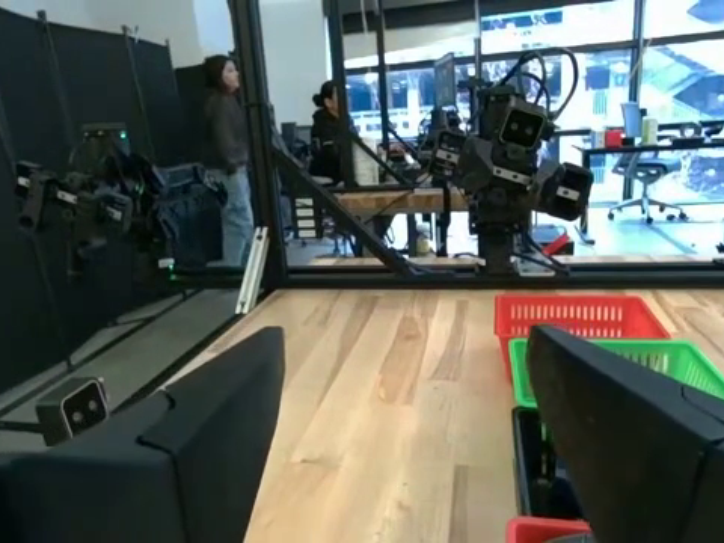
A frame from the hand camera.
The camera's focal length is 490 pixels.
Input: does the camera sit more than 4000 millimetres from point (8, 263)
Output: no
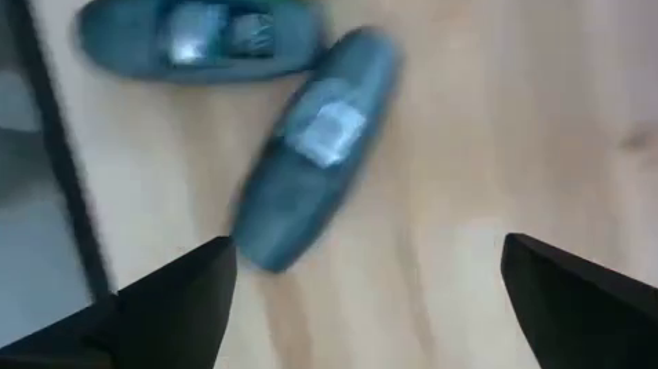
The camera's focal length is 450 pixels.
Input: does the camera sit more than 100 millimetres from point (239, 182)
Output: yes
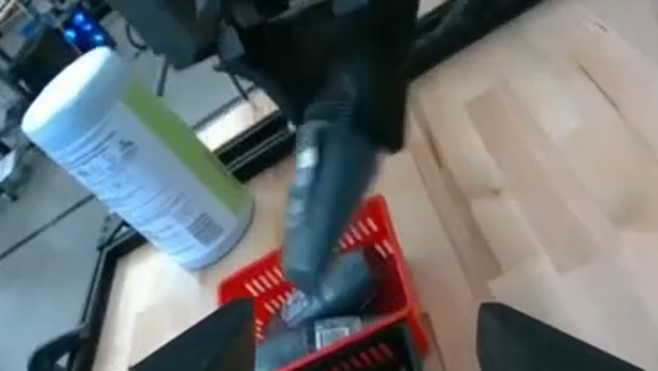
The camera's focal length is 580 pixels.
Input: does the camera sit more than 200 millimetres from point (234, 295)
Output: yes
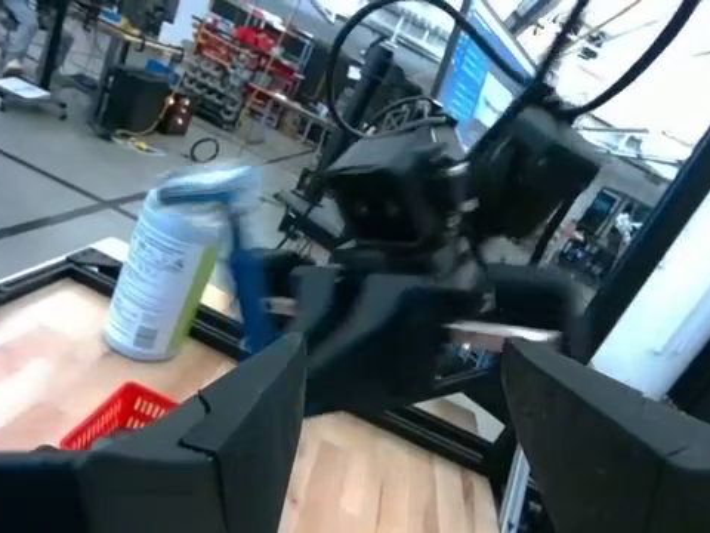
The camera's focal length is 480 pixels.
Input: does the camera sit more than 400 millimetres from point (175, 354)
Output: yes
